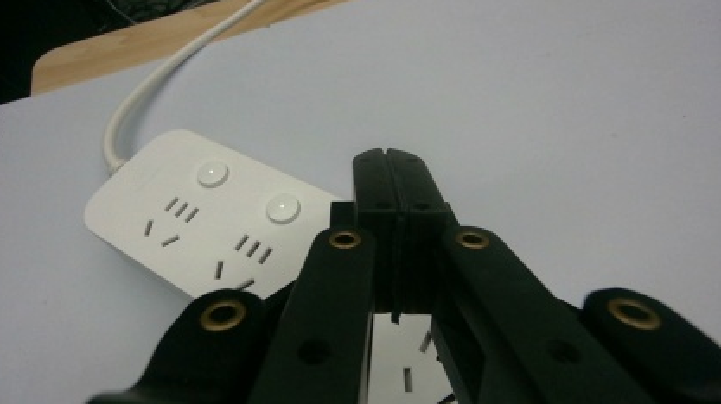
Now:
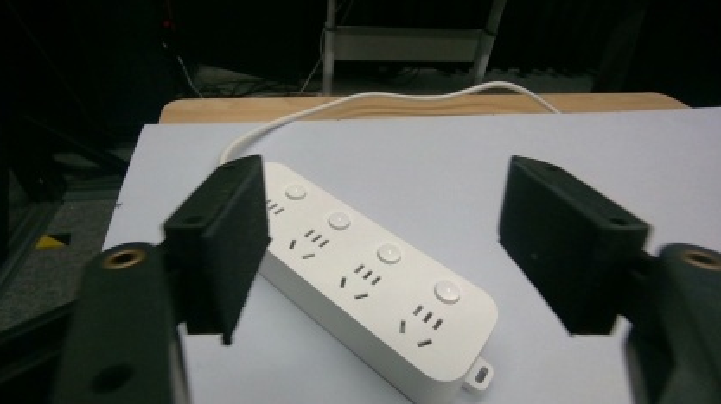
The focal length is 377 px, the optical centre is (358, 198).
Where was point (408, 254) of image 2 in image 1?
hidden
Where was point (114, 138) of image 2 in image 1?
hidden
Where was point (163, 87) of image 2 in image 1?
[77, 21]
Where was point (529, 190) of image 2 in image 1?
on the gripper
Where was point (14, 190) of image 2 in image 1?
out of view
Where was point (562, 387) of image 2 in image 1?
hidden
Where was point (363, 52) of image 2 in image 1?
out of view
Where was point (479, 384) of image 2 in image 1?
out of view
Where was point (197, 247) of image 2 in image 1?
on the gripper
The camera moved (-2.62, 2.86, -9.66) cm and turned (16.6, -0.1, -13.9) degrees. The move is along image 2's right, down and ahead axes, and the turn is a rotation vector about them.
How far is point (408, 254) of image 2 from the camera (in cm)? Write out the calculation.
Match in image 1: hidden, so can't triangulate
Depth by eye ~ 23.9 cm
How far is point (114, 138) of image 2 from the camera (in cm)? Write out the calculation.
Match in image 1: hidden, so can't triangulate
Depth by eye ~ 132.0 cm
